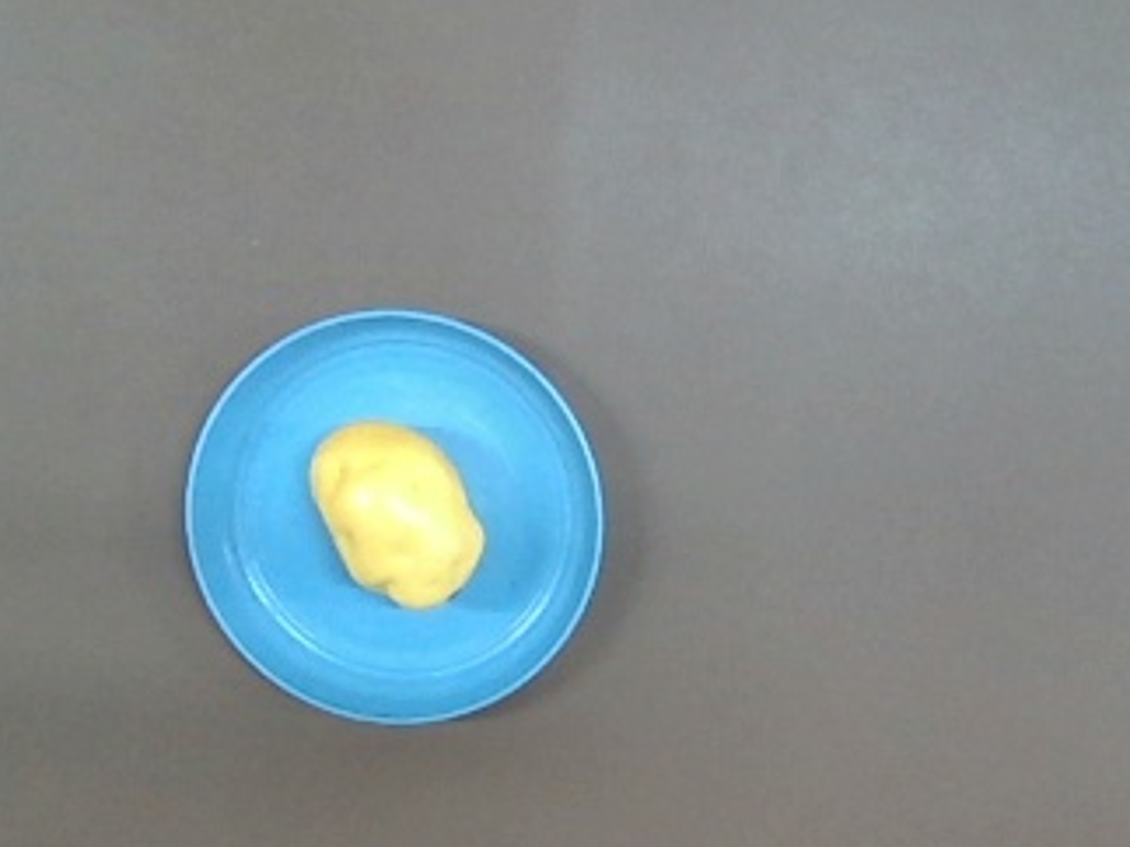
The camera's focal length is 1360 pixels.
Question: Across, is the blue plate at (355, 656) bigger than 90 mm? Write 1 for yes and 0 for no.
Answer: 1

